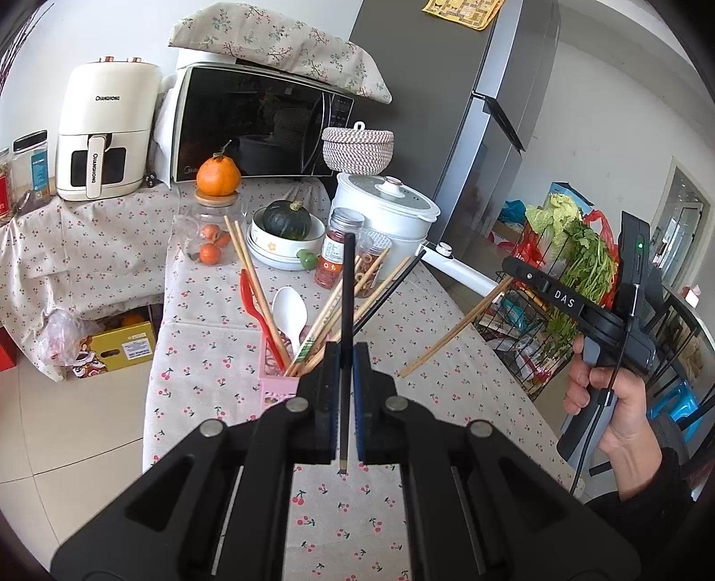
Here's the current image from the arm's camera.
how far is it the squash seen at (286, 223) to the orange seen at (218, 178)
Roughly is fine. about 154 millimeters
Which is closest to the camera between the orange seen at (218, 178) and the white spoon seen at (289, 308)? the white spoon
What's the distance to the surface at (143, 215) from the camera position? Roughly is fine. about 465 millimeters
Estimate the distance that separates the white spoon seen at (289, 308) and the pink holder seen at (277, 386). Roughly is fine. about 80 millimeters
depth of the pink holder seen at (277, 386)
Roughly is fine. about 239 millimeters
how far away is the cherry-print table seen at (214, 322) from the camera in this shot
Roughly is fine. about 372 millimeters
